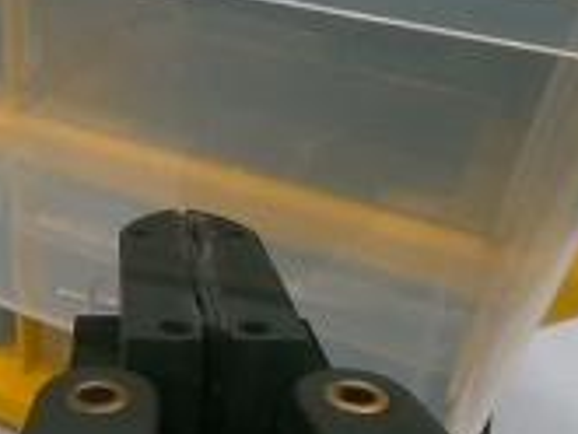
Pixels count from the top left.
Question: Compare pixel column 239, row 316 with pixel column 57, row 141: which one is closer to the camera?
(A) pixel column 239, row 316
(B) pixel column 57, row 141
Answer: (A) pixel column 239, row 316

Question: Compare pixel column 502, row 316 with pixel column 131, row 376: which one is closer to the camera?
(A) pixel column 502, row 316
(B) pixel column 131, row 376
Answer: (B) pixel column 131, row 376

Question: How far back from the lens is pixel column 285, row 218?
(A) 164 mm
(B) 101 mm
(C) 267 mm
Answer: (A) 164 mm

